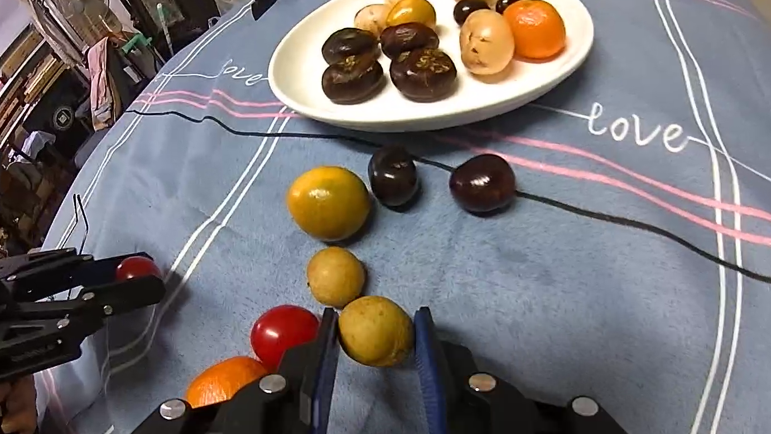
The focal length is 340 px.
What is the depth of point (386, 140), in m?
0.210
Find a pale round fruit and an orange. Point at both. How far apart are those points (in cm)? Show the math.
Pale round fruit: pixel (335, 273), depth ~ 15.2 cm
Orange: pixel (536, 24), depth ~ 17.7 cm
Difference across the image ~ 19.7 cm
Depth difference = 17.7 - 15.2 = 2.5 cm
Distance = sqrt(difference across the image**2 + depth difference**2) = sqrt(19.7**2 + 2.5**2) = 19.9 cm
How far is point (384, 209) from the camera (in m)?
0.186
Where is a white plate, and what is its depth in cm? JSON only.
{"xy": [298, 64], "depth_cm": 26.5}
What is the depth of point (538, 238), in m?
0.149
